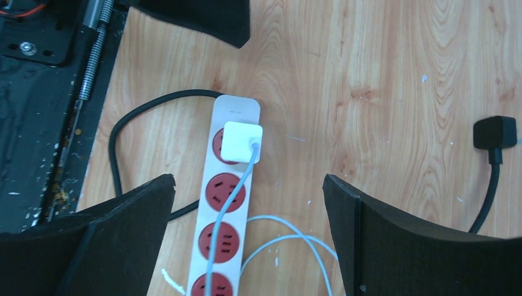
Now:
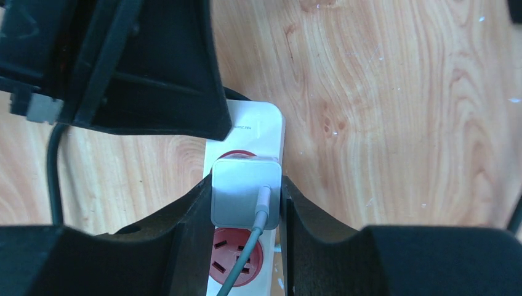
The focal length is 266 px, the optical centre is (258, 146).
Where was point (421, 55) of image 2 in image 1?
[412, 149]
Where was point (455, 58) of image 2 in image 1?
[431, 159]
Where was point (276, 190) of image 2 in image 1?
moved
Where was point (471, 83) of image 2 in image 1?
[436, 178]
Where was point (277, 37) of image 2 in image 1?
[331, 104]
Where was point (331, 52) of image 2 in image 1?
[359, 126]
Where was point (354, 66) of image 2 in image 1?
[370, 139]
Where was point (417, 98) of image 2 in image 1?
[402, 174]
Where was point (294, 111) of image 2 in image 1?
[326, 151]
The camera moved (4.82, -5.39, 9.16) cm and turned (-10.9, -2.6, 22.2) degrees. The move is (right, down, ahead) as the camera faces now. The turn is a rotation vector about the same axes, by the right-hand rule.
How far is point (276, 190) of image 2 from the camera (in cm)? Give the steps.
Same point in image 1: it moved, so can't triangulate
Depth by eye: about 12.0 cm
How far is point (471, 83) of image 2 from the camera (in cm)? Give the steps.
Same point in image 1: (436, 178)
Lens distortion: small
Without the rotation = (436, 178) rotated by (10.9, 2.6, -22.2) degrees = (447, 53)
Shift in y = 53 - 83 = -30 px
Pixels from centre = 53 - 146 = -93 px
Depth = (focal length * move down - pixels from centre * move ahead) / shift = (266 * (-5.39) - (-93) * 9.16) / (-30) = (-1433.74 - (-851.88)) / (-30) = -581.86 / (-30) = 19.4 cm
